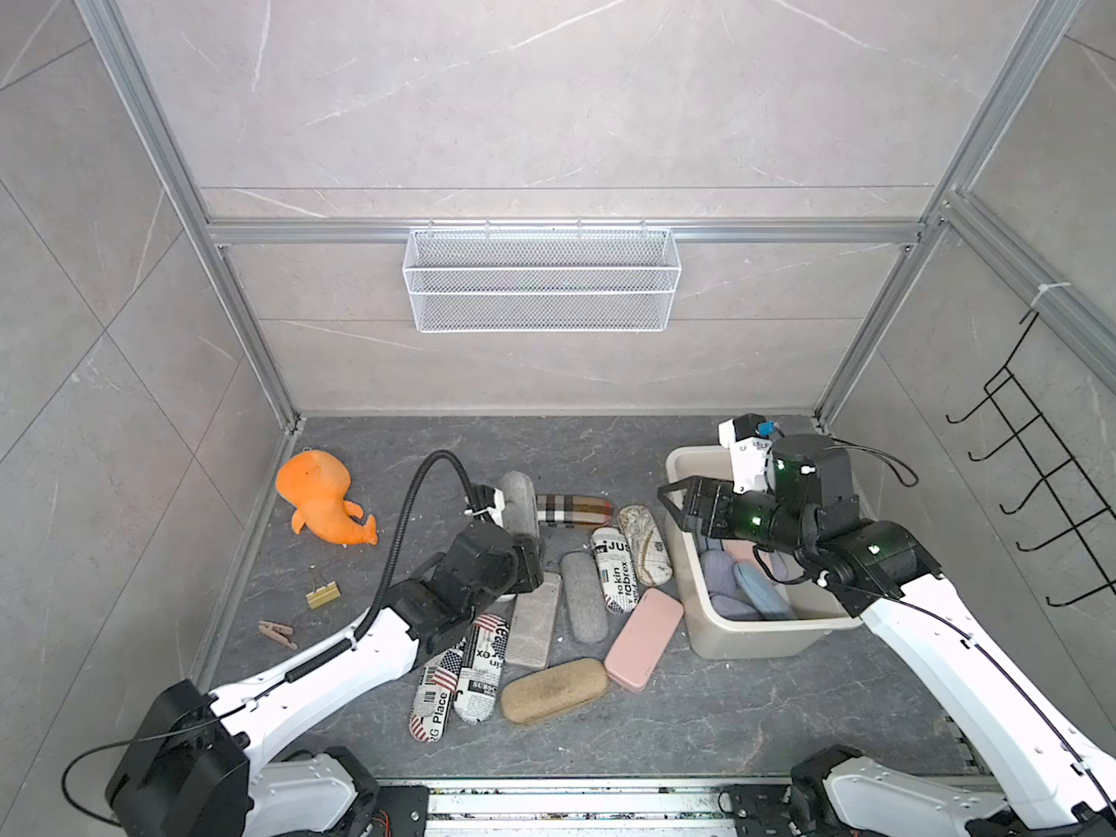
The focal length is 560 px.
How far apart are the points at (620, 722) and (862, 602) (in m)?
0.456
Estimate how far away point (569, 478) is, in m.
1.123
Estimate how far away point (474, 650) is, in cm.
85.9
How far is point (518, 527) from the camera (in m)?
0.805
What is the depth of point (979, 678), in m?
0.431
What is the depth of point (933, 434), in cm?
96.4
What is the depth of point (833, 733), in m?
0.823
